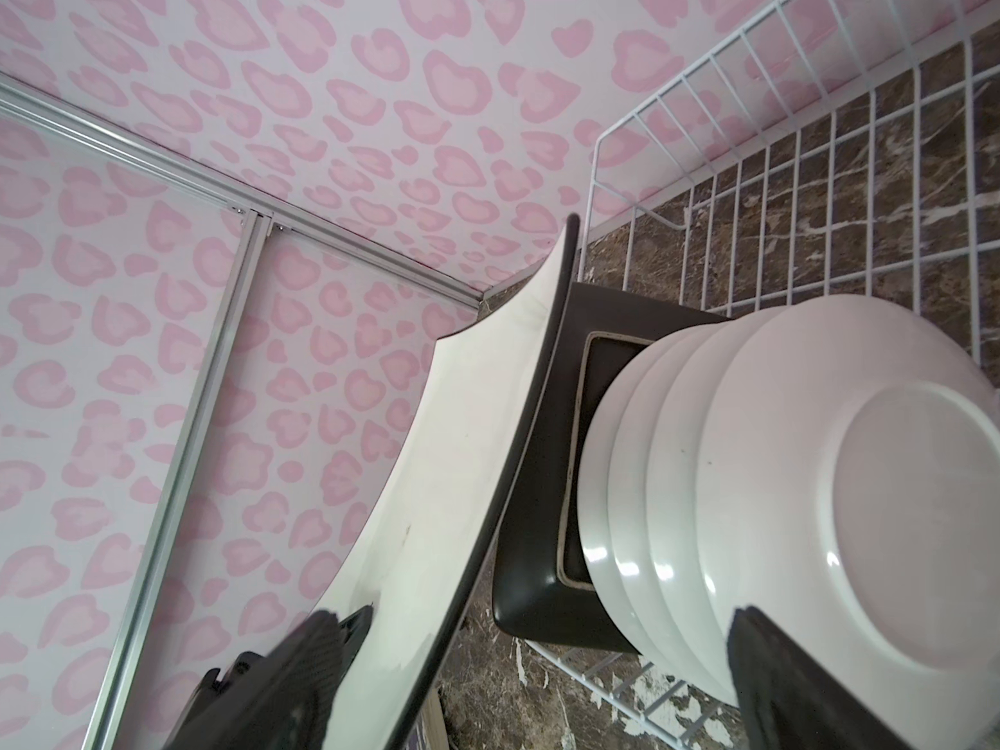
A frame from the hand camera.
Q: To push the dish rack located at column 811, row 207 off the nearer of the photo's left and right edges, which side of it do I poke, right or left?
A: left
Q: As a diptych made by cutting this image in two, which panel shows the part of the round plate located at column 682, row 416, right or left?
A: right
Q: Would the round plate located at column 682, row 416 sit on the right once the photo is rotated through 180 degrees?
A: no
